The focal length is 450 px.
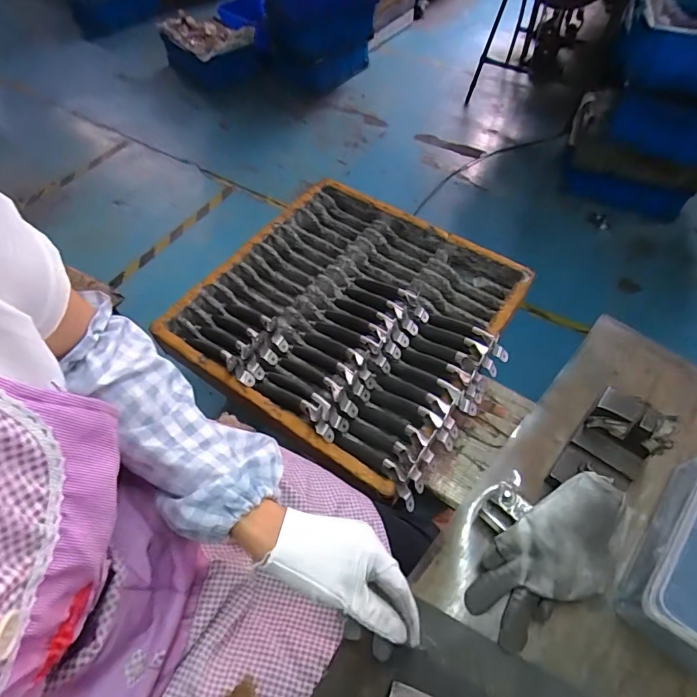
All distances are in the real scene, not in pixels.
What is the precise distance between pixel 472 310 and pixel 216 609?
69.0 cm

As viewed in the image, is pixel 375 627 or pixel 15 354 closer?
pixel 15 354

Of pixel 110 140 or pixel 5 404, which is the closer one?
pixel 5 404

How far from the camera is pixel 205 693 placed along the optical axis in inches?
15.76

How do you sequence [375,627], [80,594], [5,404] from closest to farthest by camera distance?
[5,404] → [80,594] → [375,627]

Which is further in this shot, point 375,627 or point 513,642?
point 513,642

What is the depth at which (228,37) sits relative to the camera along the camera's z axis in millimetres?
2218

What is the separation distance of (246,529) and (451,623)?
19.6 centimetres

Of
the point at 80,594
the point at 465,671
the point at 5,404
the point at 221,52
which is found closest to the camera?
the point at 5,404

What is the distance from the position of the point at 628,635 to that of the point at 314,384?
54.2 cm

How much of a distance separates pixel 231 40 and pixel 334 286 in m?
1.99

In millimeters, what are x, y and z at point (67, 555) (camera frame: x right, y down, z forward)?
(-155, 114, 255)

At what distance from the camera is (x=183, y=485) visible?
35.0cm

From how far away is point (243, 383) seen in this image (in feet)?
2.56

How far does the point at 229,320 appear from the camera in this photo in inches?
34.72

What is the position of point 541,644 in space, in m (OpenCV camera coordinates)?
(0.161, 0.245, 0.371)

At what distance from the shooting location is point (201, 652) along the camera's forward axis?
416mm

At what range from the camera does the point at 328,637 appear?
448mm

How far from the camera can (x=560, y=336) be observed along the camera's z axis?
1465 millimetres

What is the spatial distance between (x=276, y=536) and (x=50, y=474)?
156 mm

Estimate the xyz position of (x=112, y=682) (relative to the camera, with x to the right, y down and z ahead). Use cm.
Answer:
(-18.1, 25.6, 35.5)

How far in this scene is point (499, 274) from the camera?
94.2 cm

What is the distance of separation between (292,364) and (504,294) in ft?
1.49
